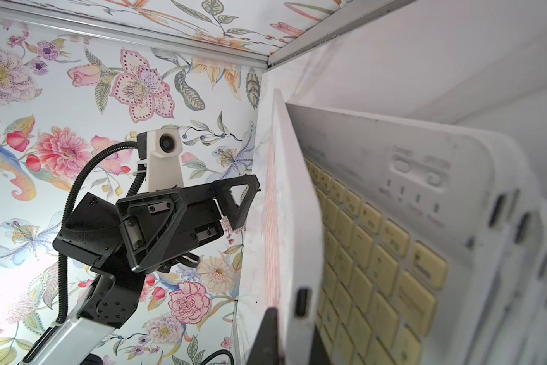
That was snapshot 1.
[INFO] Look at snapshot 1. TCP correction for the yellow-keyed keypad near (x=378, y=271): right by 3.7 centimetres / up by 0.6 centimetres
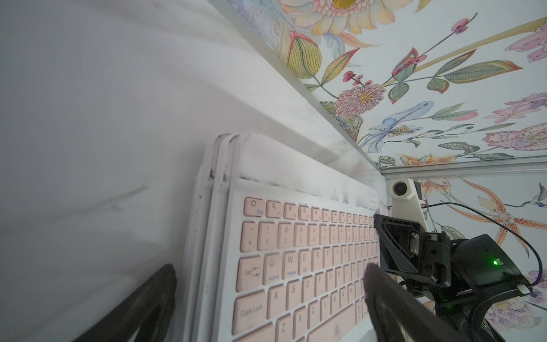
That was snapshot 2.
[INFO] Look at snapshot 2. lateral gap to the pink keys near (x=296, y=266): right by 1.6 centimetres
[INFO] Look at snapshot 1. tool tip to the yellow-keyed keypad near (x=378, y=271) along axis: 1.9 centimetres
